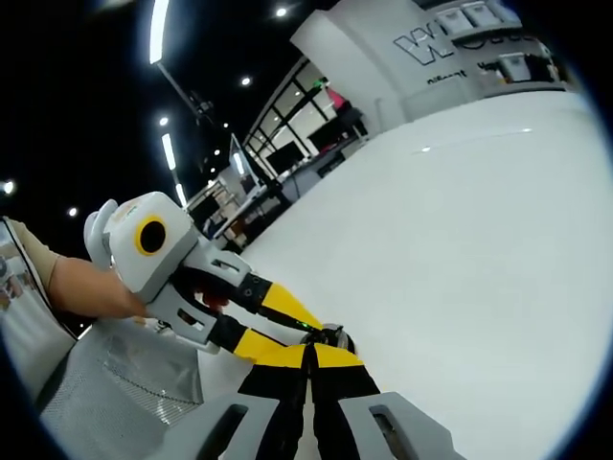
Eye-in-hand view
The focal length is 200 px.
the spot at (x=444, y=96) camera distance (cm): 64.7
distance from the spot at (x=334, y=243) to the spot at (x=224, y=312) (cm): 22.9
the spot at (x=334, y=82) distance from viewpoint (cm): 177.8
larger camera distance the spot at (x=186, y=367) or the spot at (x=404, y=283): spot at (x=186, y=367)
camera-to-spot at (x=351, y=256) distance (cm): 23.2
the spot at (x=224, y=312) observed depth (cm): 32.6
